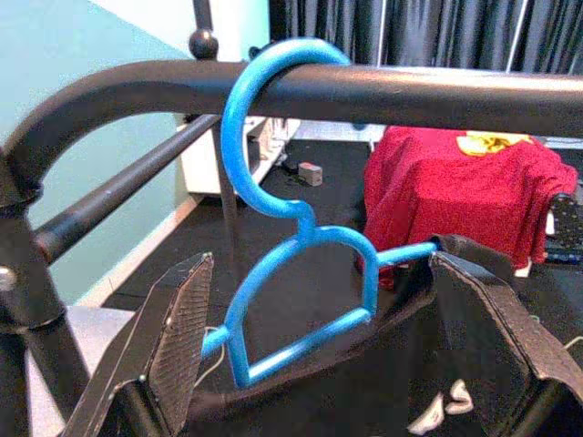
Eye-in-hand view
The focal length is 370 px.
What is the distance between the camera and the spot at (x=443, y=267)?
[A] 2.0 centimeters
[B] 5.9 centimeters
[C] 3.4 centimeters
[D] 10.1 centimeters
[D]
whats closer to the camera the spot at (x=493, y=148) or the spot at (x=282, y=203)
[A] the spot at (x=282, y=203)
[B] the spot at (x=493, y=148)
[A]
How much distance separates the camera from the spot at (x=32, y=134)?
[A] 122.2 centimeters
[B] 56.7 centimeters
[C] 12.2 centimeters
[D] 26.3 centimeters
[C]
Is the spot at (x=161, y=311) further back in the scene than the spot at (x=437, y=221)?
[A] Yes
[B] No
[B]
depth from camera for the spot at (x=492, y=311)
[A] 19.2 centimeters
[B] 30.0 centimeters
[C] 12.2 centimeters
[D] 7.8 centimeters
[D]
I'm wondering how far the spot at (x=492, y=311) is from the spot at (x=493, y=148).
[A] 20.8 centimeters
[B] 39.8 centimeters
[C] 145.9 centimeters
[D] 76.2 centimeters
[C]
